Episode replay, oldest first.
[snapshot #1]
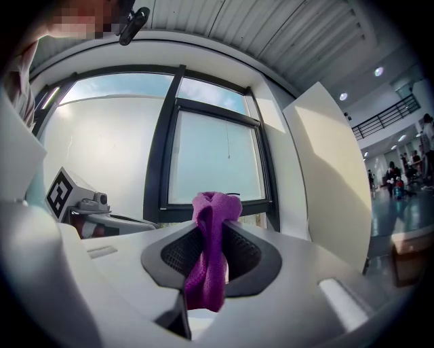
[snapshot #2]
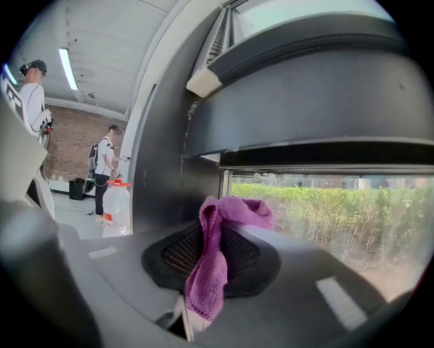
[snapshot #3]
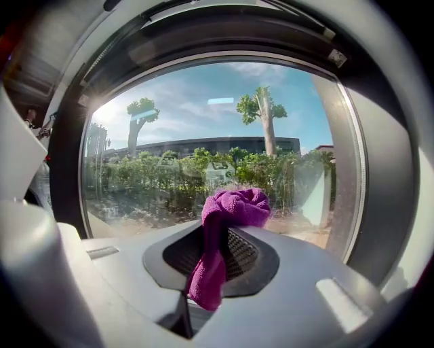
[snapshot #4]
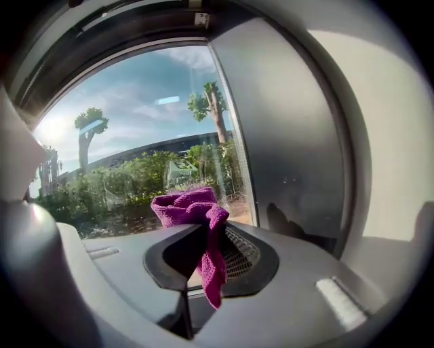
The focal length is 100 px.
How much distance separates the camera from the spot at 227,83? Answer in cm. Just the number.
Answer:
14.9
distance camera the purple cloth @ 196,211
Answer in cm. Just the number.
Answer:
10.0
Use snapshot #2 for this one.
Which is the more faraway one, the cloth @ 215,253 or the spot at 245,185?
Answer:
spot at 245,185
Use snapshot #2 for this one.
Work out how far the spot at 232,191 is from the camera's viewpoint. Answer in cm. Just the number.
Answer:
16.8
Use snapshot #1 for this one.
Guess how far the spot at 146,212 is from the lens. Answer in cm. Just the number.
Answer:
44.7
